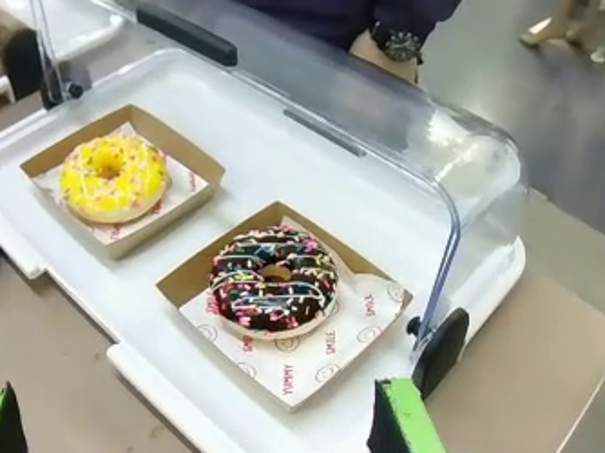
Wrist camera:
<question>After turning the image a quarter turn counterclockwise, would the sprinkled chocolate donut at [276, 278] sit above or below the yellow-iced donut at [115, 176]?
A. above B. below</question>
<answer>A</answer>
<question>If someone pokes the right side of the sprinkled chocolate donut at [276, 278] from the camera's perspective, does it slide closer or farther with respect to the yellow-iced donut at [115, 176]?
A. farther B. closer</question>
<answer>B</answer>
